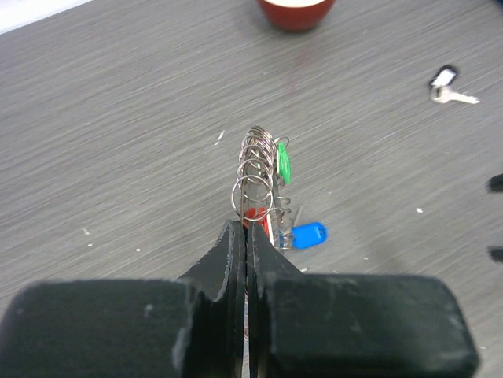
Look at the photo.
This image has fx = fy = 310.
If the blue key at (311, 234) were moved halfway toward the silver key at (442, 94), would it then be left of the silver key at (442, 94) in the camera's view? Yes.
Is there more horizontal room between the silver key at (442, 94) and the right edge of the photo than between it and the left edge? No.
